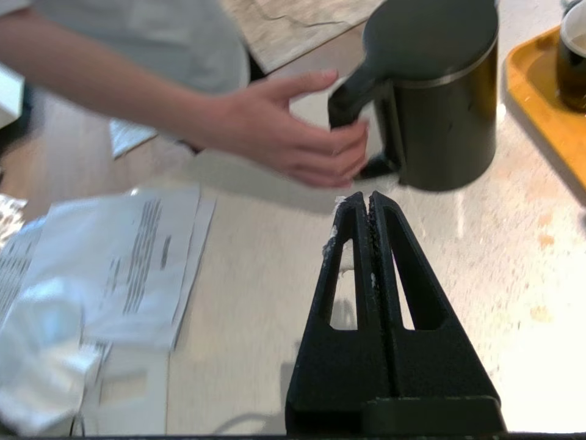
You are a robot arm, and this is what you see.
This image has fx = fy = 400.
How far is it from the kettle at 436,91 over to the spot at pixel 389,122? Roughly 0.061 meters.
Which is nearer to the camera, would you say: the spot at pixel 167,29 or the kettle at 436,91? The kettle at 436,91.
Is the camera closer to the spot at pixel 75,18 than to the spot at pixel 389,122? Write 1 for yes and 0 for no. 0
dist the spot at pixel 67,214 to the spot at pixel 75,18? Roughly 0.310 meters.
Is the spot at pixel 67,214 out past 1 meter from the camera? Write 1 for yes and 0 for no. 0
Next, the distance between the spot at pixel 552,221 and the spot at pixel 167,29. Roughly 0.609 meters.
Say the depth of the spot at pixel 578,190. Roughly 0.409 meters.
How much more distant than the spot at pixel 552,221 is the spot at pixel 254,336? Roughly 0.081 meters.
